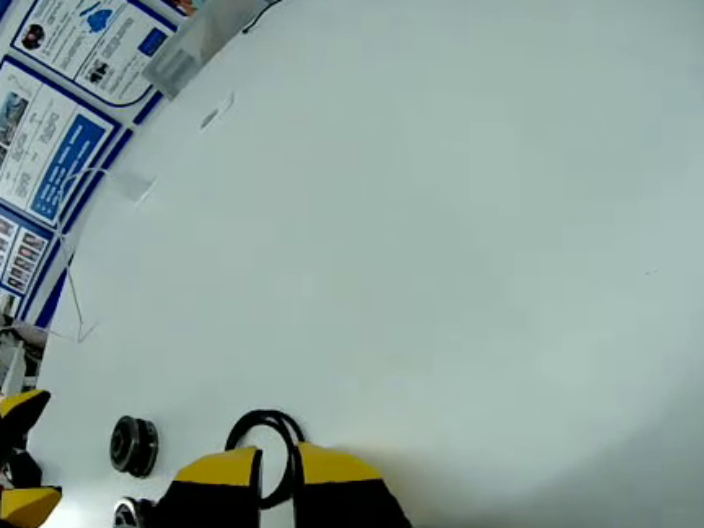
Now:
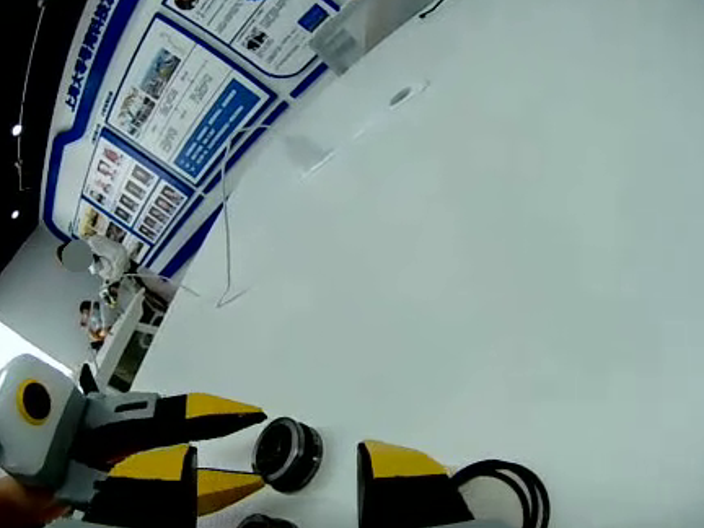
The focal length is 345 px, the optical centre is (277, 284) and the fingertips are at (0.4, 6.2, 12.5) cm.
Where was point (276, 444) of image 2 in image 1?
[120, 438]
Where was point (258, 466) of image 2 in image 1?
[114, 460]
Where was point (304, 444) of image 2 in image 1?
[139, 434]
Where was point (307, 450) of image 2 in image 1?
[142, 439]
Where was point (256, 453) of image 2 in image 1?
[110, 450]
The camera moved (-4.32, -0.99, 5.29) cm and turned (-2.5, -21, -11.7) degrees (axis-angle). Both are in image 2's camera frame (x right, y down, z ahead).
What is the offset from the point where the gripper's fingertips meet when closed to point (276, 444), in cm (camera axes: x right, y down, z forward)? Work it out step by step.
Match in image 1: (120, 438)
Lens distortion: too large to triangulate
Depth ≈ 17.5 cm
Right of the camera ≈ -0.1 cm
Down from the camera ≈ 8.8 cm
From the fingertips = (right, down, depth) − fingertips = (-0.1, 8.8, 17.5) − (0.4, 6.2, 12.5) = (-0.5, 2.6, 5.0) cm
If I closed now, would that point be between the fingertips? no
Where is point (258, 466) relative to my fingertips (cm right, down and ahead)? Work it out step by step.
Match in image 1: (114, 460)
Lens distortion: too large to triangulate
Depth ≈ 17.7 cm
Right of the camera ≈ -1.1 cm
Down from the camera ≈ 10.4 cm
From the fingertips = (right, down, depth) − fingertips = (-1.1, 10.4, 17.7) − (0.4, 6.2, 12.5) = (-1.5, 4.2, 5.2) cm
If I closed now, would that point be between the fingertips? no
